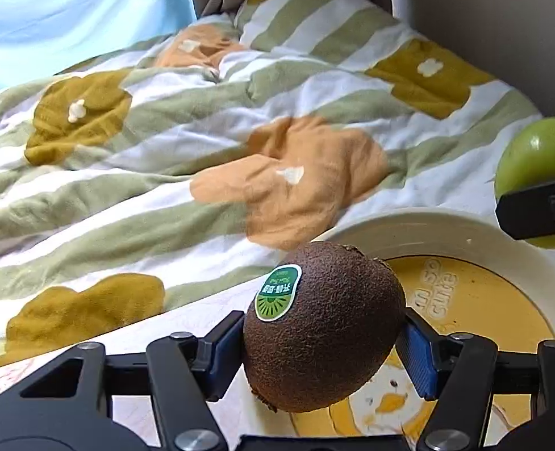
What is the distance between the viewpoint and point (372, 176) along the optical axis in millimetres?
595

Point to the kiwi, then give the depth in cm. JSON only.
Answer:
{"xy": [324, 332], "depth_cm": 11.7}

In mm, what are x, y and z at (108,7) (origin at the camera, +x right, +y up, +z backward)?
(-548, 676, -1132)

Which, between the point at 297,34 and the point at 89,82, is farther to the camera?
the point at 297,34

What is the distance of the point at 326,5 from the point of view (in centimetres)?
88.4

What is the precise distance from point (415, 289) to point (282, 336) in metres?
0.157

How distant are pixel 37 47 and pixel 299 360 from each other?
4.581ft

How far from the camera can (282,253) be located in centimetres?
52.1

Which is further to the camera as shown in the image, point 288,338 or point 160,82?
point 160,82

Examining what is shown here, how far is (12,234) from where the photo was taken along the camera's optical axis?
60.9cm

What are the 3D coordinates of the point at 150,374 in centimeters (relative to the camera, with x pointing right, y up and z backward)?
(-2.9, -3.3, -8.7)

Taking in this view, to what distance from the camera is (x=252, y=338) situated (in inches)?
4.92

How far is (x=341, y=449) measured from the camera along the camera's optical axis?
6.1 cm

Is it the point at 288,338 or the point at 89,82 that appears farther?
the point at 89,82

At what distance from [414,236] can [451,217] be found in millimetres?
27

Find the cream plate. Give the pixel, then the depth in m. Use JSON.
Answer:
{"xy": [466, 235], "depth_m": 0.252}

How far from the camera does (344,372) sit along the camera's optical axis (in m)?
0.119

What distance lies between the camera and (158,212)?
1.888ft

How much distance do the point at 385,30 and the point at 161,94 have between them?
0.501 meters
